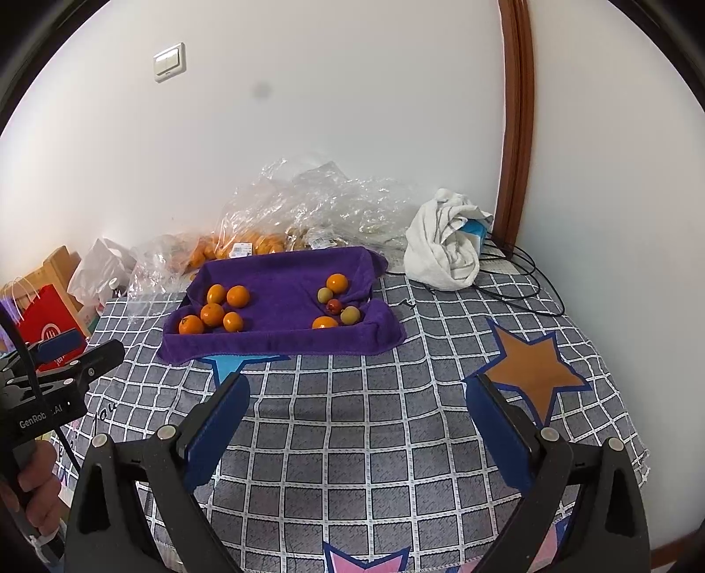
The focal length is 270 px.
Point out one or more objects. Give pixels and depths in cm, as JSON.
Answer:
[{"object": "purple towel", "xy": [287, 273], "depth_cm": 49.9}, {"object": "crumpled white cloth", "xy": [445, 247], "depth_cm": 42.7}]

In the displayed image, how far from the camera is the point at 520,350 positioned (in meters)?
0.334

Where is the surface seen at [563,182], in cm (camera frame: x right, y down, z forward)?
(41.9, -24.1, 39.5)

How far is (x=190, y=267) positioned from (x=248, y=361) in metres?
0.336

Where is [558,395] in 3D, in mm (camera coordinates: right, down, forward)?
(259, 123, 266)

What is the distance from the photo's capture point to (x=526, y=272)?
0.508m

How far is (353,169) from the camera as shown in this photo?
56.6cm

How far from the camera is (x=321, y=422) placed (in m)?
0.279

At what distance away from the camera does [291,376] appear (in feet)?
1.090

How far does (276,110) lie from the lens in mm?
466

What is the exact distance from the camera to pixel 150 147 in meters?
0.454

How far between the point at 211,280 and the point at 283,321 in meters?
0.206

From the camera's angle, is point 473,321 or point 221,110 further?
point 221,110

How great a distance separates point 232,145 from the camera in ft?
1.641

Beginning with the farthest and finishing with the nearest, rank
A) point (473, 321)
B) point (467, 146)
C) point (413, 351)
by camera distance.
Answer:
point (467, 146)
point (473, 321)
point (413, 351)

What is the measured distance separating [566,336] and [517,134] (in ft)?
1.542

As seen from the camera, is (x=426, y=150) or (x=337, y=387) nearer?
(x=337, y=387)

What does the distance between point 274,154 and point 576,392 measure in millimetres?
716
